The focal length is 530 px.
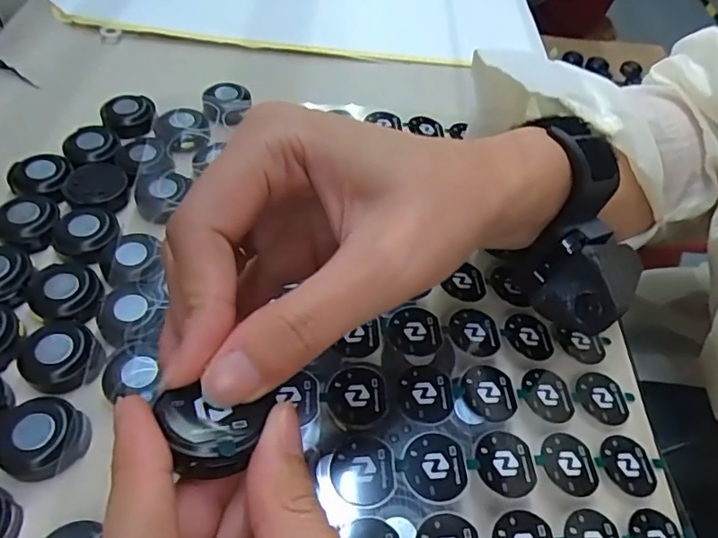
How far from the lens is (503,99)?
319mm

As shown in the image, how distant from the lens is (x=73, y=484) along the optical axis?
0.200 m

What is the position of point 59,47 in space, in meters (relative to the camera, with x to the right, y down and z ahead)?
(-0.201, -0.149, 0.356)

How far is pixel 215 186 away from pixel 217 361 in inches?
1.90

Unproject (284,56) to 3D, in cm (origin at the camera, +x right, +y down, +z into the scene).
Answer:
(-5.4, -15.4, 38.2)

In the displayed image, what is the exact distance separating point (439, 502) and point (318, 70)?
1.008 feet

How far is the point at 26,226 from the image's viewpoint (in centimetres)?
25.5

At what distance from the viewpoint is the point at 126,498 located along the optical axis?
0.113 metres

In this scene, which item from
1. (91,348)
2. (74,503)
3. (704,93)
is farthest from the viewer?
(704,93)

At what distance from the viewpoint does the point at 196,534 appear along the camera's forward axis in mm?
127

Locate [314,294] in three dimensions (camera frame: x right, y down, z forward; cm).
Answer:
(-1.2, 0.7, 14.6)

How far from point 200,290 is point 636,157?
8.16 inches

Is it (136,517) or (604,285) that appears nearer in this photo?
(136,517)

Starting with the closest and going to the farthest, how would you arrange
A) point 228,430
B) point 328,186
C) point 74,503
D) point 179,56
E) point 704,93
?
point 228,430 < point 328,186 < point 74,503 < point 704,93 < point 179,56

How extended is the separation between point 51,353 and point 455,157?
0.178 metres

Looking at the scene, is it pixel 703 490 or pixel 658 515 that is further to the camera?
pixel 703 490

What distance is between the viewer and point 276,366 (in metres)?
0.142

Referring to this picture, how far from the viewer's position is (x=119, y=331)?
22.6cm

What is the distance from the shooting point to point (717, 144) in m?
0.271

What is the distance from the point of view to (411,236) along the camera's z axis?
0.151 metres

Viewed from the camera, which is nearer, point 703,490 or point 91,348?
point 91,348

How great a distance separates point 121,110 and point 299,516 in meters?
0.269

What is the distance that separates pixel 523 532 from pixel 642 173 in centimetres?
16.9
